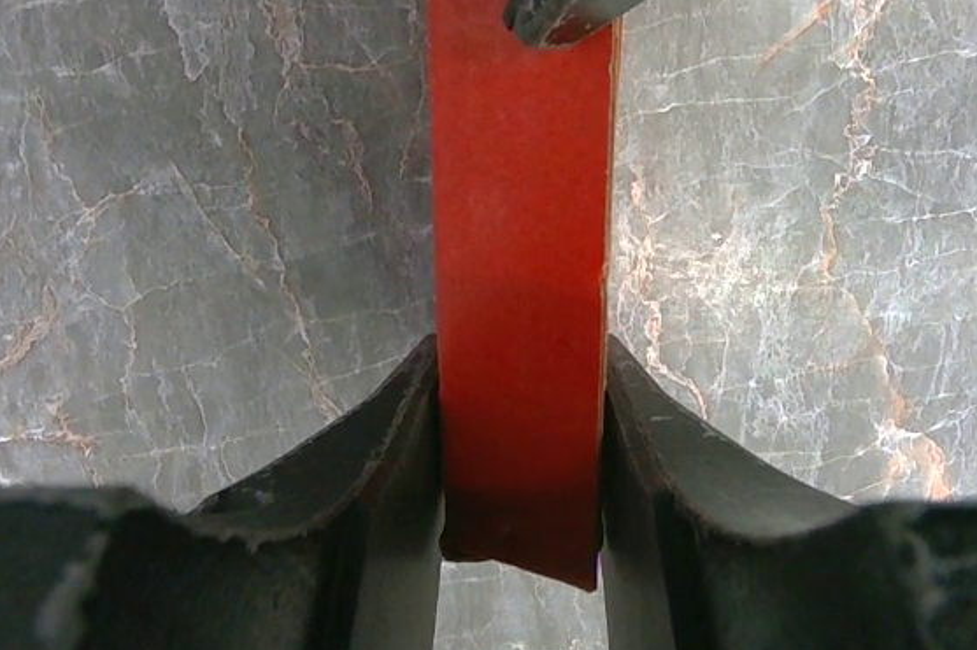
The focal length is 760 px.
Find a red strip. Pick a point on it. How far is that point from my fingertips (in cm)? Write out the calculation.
Where the fingertips would meet: pixel (519, 347), depth ≈ 14.9 cm
Red strip: pixel (525, 100), depth ≈ 9.0 cm
Forward = object depth - fingertip depth = 9.0 - 14.9 = -5.9 cm
Right of the fingertips ≈ 0.1 cm
Down from the fingertips ≈ -3.7 cm
Distance = √(forward² + right² + down²) = √((-5.9)² + 0.1² + (-3.7)²) = 7.0 cm
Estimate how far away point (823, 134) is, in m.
0.180
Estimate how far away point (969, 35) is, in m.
0.175
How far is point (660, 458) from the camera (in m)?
0.086
